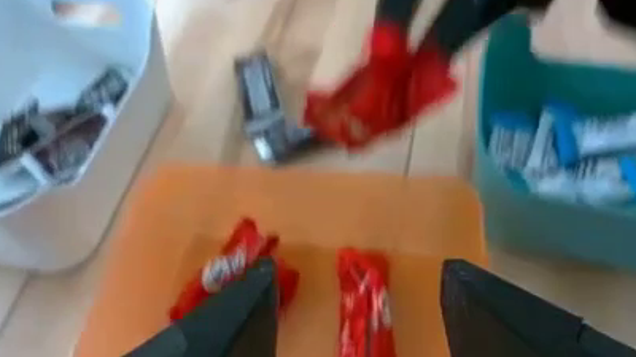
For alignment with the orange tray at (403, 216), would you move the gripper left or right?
Right, judging by the image.
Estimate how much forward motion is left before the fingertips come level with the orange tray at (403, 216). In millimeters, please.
About 178 mm, forward only.
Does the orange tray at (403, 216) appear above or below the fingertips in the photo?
The orange tray at (403, 216) appears above the fingertips in the photo.
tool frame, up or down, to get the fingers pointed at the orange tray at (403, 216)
It's down in the gripper's frame.
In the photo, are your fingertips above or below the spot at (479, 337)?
In the photo, the fingertips are above the spot at (479, 337).
